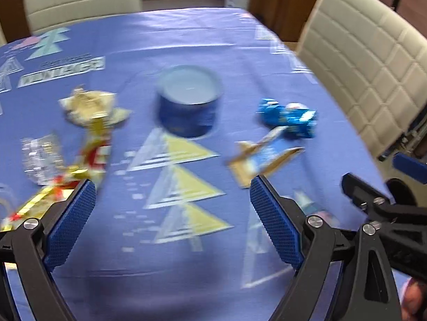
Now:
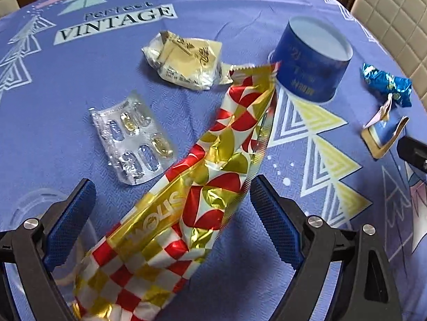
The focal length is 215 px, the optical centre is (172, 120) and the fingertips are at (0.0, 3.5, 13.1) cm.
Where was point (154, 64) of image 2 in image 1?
[65, 111]
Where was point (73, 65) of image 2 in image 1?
[26, 106]
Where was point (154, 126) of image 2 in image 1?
[59, 152]
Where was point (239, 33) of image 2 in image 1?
[143, 81]
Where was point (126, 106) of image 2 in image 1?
[49, 138]
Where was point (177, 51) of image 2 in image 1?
[82, 101]
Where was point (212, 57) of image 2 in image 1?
[104, 105]
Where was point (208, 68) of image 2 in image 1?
[101, 114]
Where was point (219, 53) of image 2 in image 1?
[112, 101]
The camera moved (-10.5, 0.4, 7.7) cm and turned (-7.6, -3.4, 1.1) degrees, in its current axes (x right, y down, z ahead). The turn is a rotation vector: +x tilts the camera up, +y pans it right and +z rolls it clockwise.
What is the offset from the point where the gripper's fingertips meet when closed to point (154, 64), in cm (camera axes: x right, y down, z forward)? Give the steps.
In image 1: (65, 111)
Lens distortion: too large to triangulate
Depth by eye ≈ 17.7 cm
Right of the camera = (x − centre x) × depth ÷ focal length = (154 − 172) × 17.7 ÷ 215 = -1.5 cm
Down from the camera = (y − centre y) × depth ÷ focal length = (64 − 120) × 17.7 ÷ 215 = -4.6 cm
From the fingertips = (right, down, depth) − fingertips = (-1.5, -4.6, 17.7) − (0.0, 3.5, 13.1) = (-1.5, -8.1, 4.6) cm
Between the fingers? no
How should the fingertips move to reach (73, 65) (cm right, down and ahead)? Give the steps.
In image 1: (26, 106)
Lens distortion: too large to triangulate
Depth by eye ≈ 21.6 cm
Right of the camera ≈ -11.1 cm
Down from the camera ≈ -6.1 cm
From the fingertips = (right, down, depth) − fingertips = (-11.1, -6.1, 21.6) − (0.0, 3.5, 13.1) = (-11.1, -9.6, 8.5) cm
Between the fingers? no
